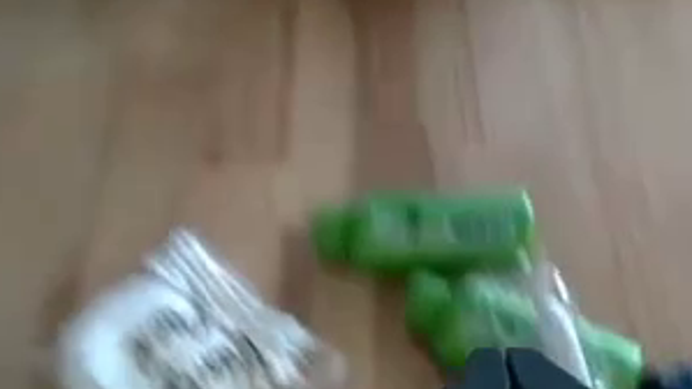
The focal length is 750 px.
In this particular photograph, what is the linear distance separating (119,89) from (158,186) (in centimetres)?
7.9

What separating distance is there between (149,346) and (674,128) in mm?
272

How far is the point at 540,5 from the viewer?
0.441 metres

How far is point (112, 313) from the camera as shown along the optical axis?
0.304 metres

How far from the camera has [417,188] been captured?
36.6 centimetres

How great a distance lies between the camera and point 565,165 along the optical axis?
1.194 feet

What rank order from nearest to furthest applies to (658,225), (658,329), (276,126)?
1. (658,329)
2. (658,225)
3. (276,126)

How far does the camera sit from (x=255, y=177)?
0.383 meters

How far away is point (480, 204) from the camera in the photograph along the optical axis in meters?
0.321

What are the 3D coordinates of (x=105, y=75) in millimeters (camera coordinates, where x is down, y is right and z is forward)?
(-66, -132, 442)

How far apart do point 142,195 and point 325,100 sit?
0.347 ft

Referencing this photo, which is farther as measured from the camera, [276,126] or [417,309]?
[276,126]

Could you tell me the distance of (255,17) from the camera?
46.1cm

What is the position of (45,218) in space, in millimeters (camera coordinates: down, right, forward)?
(13, -143, 381)

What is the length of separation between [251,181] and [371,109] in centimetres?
7.5

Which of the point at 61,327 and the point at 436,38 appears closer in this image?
the point at 61,327

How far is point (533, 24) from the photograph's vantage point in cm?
43.1

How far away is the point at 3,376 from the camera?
329 millimetres

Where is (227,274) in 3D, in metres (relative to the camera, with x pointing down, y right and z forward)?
(0.034, -0.049, 0.326)

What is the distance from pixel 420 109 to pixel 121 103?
16.2 centimetres

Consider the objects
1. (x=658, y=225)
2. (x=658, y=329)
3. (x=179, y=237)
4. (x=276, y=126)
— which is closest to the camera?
(x=658, y=329)

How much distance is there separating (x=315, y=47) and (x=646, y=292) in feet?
0.757

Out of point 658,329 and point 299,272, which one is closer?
point 658,329
